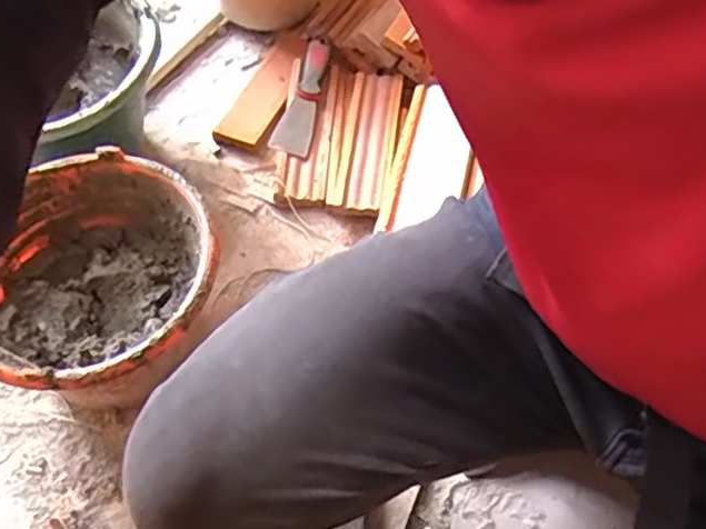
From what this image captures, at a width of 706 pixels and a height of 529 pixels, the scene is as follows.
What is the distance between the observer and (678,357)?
12.68 inches

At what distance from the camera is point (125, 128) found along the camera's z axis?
2.591ft

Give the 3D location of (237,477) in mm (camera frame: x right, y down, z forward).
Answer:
(-69, 128, 424)

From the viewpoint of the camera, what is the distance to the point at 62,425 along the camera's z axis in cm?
69.1

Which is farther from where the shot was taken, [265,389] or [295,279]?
[295,279]

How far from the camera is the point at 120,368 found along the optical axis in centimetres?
56.0

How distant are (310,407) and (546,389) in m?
0.14

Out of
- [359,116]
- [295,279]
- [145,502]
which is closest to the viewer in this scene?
[145,502]

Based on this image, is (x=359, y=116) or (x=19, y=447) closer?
(x=19, y=447)

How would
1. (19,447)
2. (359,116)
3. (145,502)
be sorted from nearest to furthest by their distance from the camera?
1. (145,502)
2. (19,447)
3. (359,116)

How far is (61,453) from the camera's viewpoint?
2.209 ft

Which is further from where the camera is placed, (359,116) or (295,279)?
(359,116)

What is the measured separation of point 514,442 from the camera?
444 millimetres

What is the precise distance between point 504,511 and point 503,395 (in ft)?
0.90

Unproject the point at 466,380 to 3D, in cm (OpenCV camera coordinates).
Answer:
(7.0, 7.2, 43.9)

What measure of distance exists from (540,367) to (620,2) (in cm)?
26.8

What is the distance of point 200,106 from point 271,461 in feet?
2.06

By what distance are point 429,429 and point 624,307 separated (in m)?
0.16

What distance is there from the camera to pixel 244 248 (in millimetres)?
815

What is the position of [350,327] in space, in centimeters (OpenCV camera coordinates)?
(-0.1, 3.9, 43.9)

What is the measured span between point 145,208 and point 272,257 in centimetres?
15.6

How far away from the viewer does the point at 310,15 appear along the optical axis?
1007 millimetres

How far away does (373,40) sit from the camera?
0.91m
